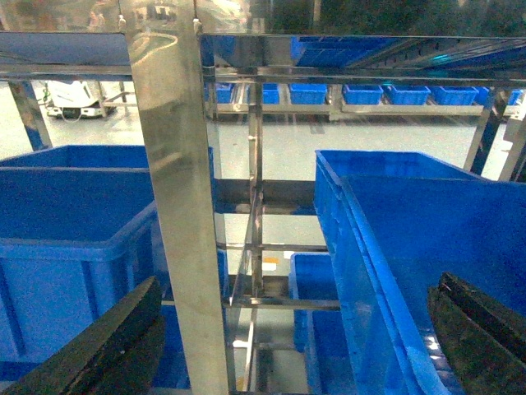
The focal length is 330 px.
the steel shelf post near (177, 205) L-R distance from jaws ... Left 6.7 cm.
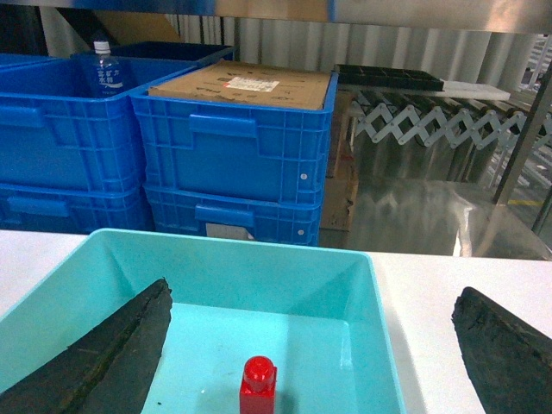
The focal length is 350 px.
the red block L-R distance from jaws ... Left 3.1 cm.
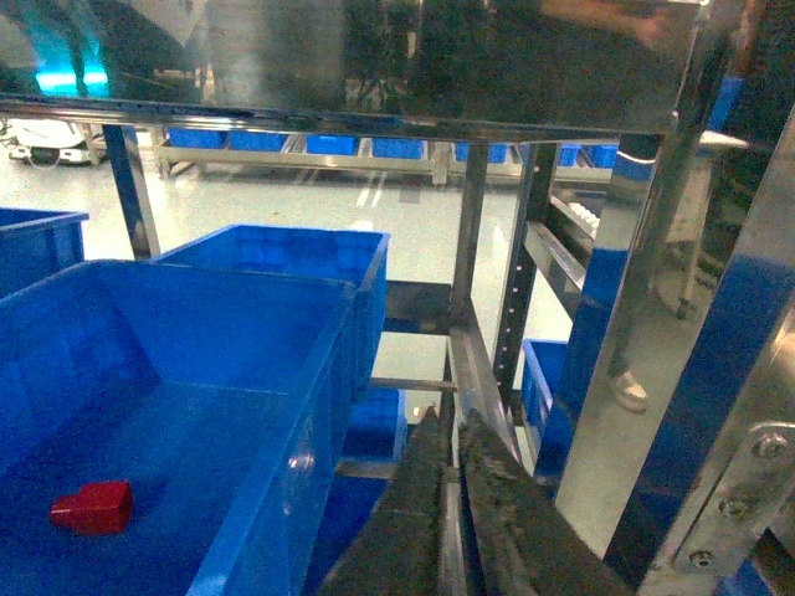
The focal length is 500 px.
the bolted bracket L-R distance from jaws ... Right 17.4 cm.
